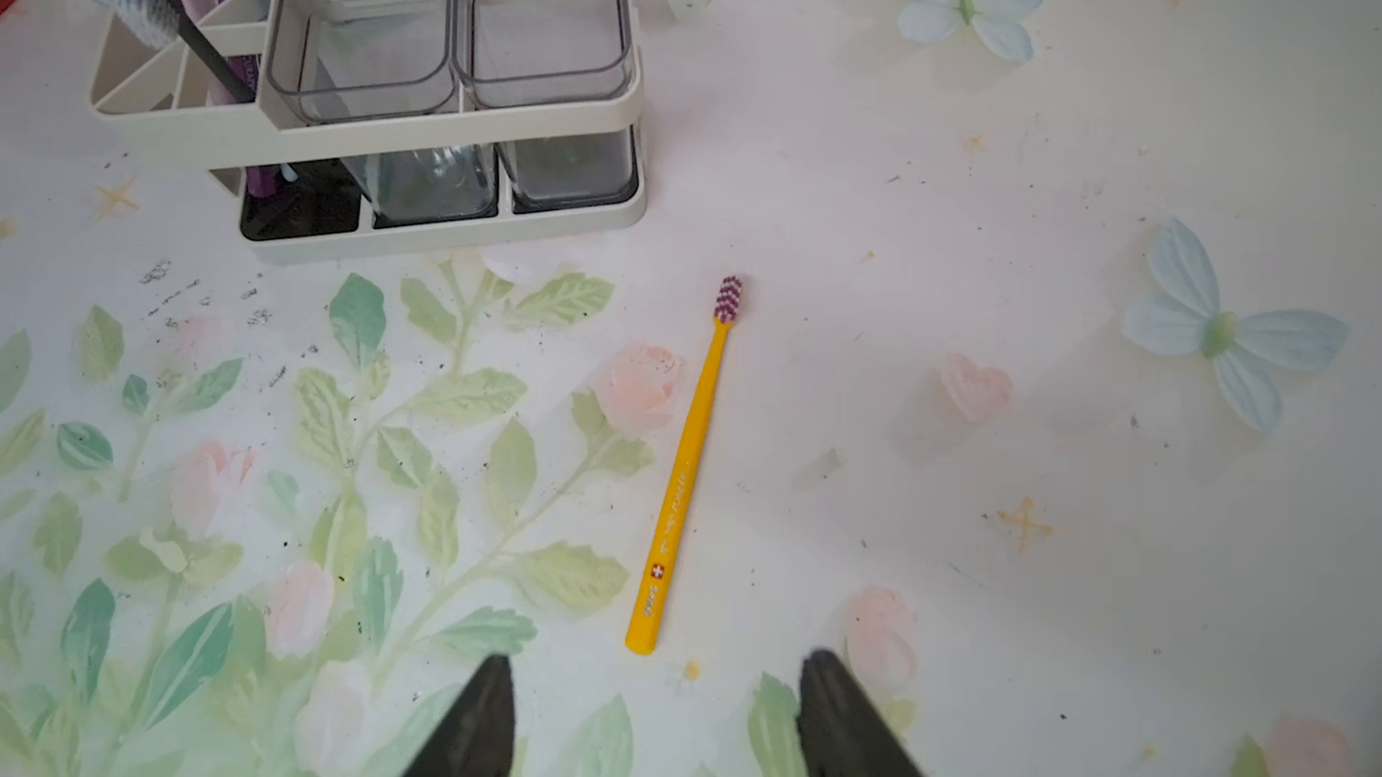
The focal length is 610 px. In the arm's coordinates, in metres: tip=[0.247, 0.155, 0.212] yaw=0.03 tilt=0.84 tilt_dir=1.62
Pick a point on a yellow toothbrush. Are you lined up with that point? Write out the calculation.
Yellow toothbrush: pixel (664, 552)
Going straight down, the gripper lands at: (668, 617)
Gap right in the image ≈ -0.002 m
Gap up in the image ≈ 0.026 m
Image right, in the arm's axes = (cos(yaw), sin(yaw)) = (cos(0.03), sin(0.03)) = (1.000, 0.030)
Image up, in the arm's axes = (-sin(yaw), cos(yaw)) = (-0.030, 1.000)
Move = gap right * image right + gap up * image up = -0.002 * (1.000, 0.030) + 0.026 * (-0.030, 1.000) = (-0.003, 0.026) m
Goal = tip + move = (0.247, 0.155) + (-0.003, 0.026) = (0.244, 0.181) m
Distance to move = sqrt((-0.003)^2 + 0.026^2) = 0.026 m
Lined up (within 0.02 m)? 0.026 >= 0.02, so no
